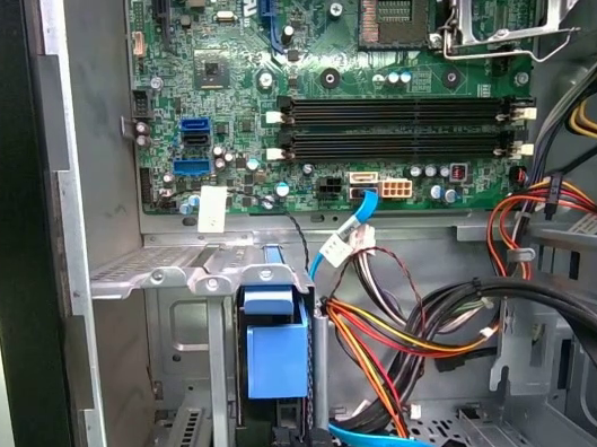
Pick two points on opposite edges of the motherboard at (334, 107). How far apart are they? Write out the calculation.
True size: about 24.3 cm
Edge pixels: (133, 107), (532, 107)
Apparent size = 532 - 133 = 399 px
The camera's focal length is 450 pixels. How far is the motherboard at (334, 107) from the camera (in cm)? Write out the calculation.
Distance = focal length * true size / apparent size = 450 * 24.3 / 399 = 27.4 cm
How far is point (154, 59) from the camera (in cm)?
27.3
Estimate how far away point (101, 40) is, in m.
0.232
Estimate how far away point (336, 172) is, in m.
0.288
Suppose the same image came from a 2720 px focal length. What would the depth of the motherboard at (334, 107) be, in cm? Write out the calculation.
Distance = focal length * true size / apparent size = 2720 * 24.3 / 399 = 165.7 cm
